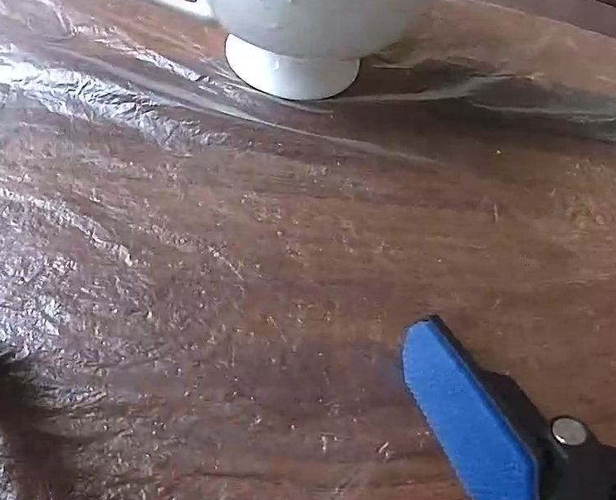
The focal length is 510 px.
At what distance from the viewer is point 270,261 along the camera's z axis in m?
0.130

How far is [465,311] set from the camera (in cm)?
13.3

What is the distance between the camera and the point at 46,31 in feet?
0.510

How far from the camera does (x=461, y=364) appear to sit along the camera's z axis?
0.097 meters

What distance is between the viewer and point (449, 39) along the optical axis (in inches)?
7.52

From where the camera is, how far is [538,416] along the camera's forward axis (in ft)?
0.271

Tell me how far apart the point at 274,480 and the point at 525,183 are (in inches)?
4.72

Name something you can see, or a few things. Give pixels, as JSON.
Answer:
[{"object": "thin clear plastic sheet", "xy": [196, 226]}]

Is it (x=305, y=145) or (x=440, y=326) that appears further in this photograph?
(x=305, y=145)

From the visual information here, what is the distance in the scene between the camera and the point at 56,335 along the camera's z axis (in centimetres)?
10.8

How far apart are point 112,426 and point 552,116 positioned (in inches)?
7.22

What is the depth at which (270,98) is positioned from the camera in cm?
15.6

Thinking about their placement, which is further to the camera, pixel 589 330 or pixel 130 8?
pixel 130 8

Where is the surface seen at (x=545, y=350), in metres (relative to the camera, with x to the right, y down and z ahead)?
(0.069, 0.029, 0.132)

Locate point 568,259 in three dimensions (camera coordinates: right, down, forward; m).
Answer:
(0.084, 0.005, 0.149)

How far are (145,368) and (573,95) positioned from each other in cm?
19.4

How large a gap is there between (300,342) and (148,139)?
0.237 feet

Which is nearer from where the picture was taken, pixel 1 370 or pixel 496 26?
pixel 1 370
